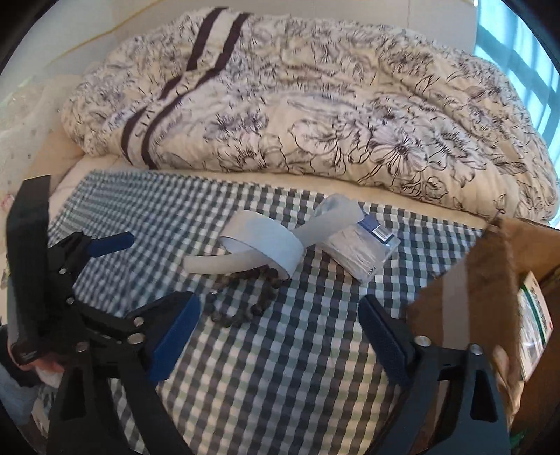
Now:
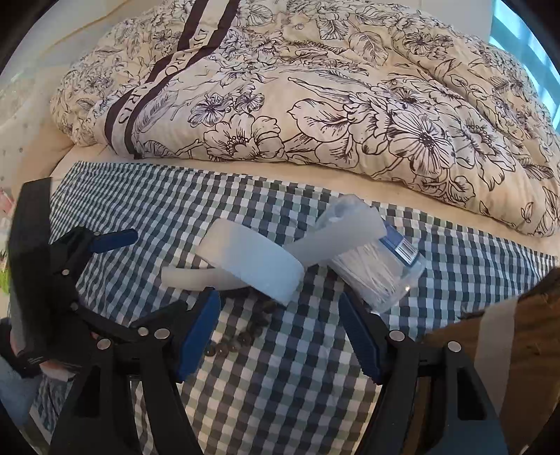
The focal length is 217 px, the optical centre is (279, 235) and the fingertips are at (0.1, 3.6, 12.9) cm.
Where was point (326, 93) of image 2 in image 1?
[319, 115]
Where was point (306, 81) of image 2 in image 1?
[303, 103]
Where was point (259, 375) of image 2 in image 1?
[268, 340]
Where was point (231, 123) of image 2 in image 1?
[241, 140]
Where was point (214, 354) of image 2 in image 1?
[229, 325]
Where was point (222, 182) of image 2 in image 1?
[233, 189]
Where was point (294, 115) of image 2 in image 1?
[293, 133]
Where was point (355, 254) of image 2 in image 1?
[343, 239]
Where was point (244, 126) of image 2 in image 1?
[252, 143]
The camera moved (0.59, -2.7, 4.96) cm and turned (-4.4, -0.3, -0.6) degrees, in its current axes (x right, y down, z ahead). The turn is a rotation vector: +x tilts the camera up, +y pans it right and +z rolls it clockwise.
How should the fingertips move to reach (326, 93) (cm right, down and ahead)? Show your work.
Match in image 1: (319, 115)
Lens distortion: too large to triangulate
Depth by eye ≈ 20.8 cm
Right of the camera ≈ 5.4 cm
Down from the camera ≈ -16.4 cm
Offset = (right, down, depth) − fingertips = (5.4, -16.4, 20.8) − (0.1, 3.6, 12.9) = (5.3, -20.0, 7.9) cm
Would closing now pinch that exact spot? no
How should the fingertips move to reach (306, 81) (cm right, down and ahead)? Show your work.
Match in image 1: (303, 103)
Lens distortion: too large to triangulate
Depth by eye ≈ 22.4 cm
Right of the camera ≈ 3.4 cm
Down from the camera ≈ -19.7 cm
Offset = (right, down, depth) − fingertips = (3.4, -19.7, 22.4) − (0.1, 3.6, 12.9) = (3.3, -23.3, 9.5) cm
Would closing now pinch that exact spot? no
